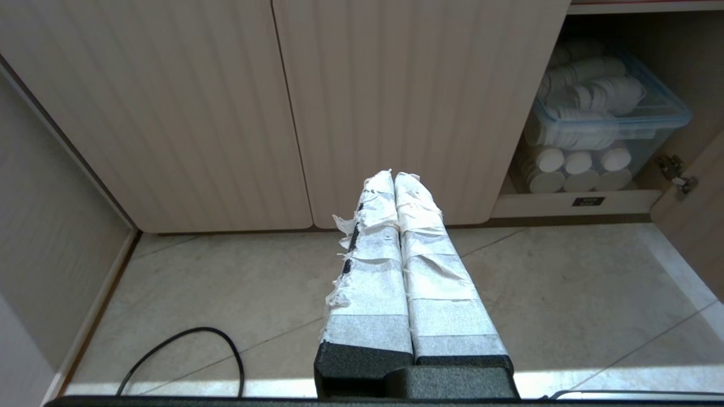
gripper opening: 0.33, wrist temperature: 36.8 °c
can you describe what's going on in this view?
a gripper with two long fingers wrapped in worn, pale tape points toward a row of low cupboards. the cupboard on the right is open, showing a clear bin and white items inside. the floor is pale tile, with a dark cord looping up at the lower left and some sunlight along the bottom.

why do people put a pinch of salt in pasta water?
it seasons the pasta as it cooks so it doesn't taste bland.

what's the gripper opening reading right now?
the gripper opening reads 0.33.

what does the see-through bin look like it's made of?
clear plastic

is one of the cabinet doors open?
yes, the one on the right

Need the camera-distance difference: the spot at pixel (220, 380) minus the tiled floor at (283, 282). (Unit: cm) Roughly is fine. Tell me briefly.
Just about -14 centimetres.

